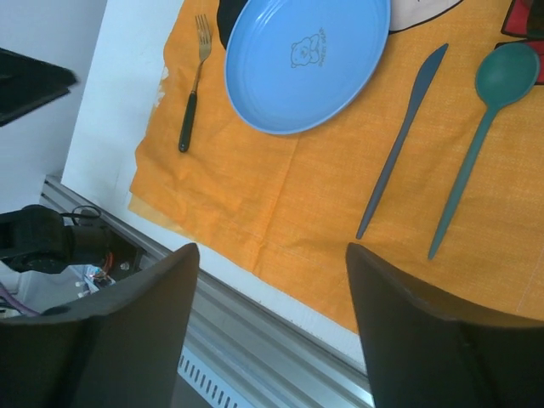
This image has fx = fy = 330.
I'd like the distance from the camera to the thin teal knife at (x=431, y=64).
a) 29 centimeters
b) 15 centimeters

a)

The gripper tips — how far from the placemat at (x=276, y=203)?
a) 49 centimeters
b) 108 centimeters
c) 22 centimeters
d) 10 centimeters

c)

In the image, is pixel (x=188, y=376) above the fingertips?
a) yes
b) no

b)

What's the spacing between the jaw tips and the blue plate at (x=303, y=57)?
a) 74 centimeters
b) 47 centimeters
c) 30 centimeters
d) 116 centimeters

c)

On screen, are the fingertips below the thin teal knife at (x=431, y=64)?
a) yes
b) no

a)

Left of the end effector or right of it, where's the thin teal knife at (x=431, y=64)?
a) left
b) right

b)

